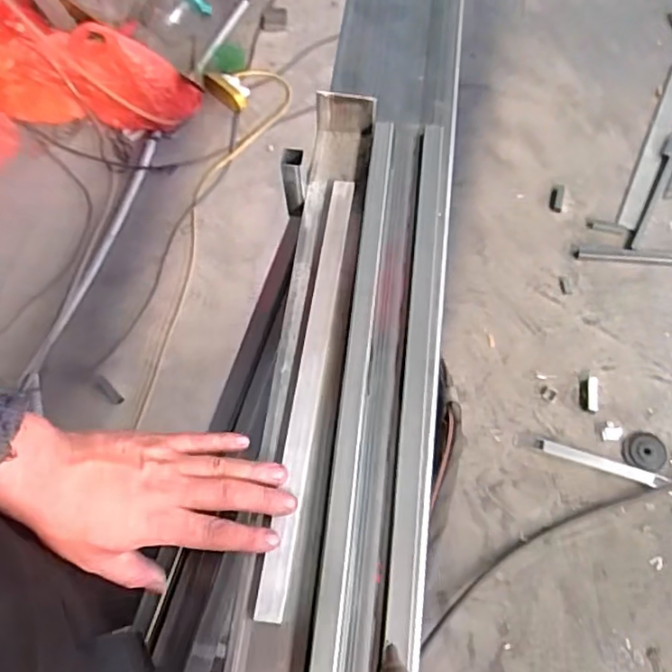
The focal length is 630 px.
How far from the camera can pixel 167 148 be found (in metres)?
1.785

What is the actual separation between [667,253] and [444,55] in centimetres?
106.1

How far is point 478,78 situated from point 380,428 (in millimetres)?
1545

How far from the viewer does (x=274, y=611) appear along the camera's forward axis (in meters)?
0.466

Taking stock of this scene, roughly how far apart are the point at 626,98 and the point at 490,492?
1174 mm

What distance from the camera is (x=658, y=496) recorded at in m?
1.295

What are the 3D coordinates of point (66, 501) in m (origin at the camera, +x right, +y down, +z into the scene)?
(-0.181, 0.112, 0.434)

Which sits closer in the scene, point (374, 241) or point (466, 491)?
point (374, 241)

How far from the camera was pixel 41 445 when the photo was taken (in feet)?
1.412

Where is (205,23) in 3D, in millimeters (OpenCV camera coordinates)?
(-397, -956, 1983)

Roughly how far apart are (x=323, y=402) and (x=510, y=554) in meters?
0.913

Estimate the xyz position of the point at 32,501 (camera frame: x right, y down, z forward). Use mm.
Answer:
(-198, 109, 424)

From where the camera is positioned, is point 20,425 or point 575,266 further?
point 575,266

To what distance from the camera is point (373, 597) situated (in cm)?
46.5

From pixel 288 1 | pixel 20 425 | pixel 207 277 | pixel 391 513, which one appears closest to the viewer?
pixel 20 425

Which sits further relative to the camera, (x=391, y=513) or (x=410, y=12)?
(x=410, y=12)

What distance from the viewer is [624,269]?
1513mm

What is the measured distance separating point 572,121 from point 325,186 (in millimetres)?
1353

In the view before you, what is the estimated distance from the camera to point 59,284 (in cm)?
167.0

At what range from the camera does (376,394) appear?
0.539m

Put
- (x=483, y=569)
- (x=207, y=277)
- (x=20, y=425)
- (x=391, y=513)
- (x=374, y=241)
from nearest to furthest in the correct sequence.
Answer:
1. (x=20, y=425)
2. (x=391, y=513)
3. (x=374, y=241)
4. (x=483, y=569)
5. (x=207, y=277)

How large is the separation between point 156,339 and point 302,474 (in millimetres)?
1140

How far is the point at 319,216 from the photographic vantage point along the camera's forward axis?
641 millimetres
